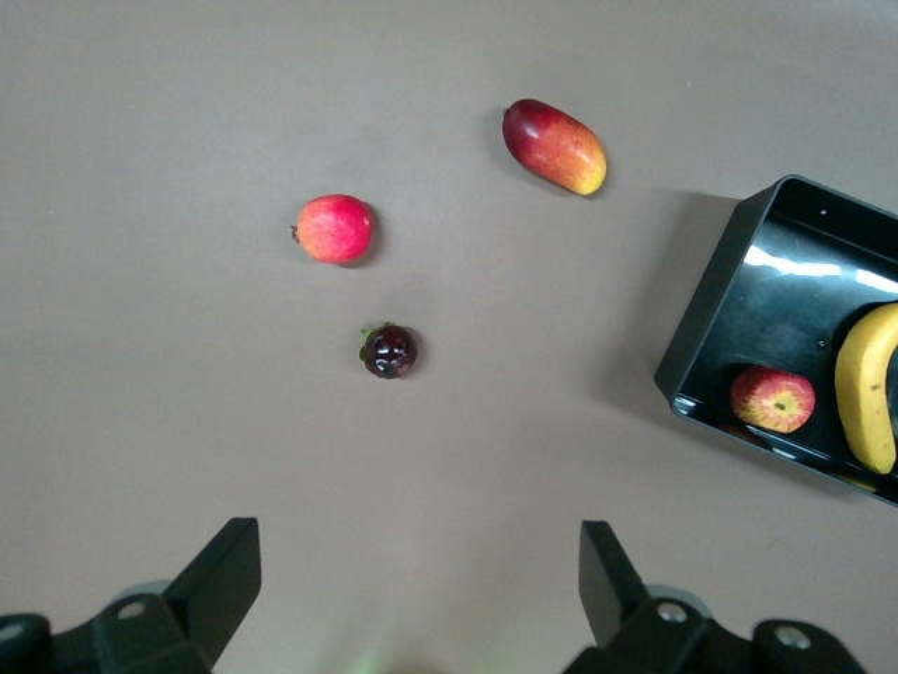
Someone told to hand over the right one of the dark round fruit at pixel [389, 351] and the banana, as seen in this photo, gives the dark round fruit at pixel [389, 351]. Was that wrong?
Yes.
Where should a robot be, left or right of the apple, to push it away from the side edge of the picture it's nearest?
Right.
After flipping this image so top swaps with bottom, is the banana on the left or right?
Right.
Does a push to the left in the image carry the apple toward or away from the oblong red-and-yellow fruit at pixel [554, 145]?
Toward.
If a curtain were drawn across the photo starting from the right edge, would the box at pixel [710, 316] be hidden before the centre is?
Yes.
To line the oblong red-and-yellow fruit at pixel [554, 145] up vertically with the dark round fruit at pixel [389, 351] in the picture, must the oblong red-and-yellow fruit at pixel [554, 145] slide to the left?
Yes.
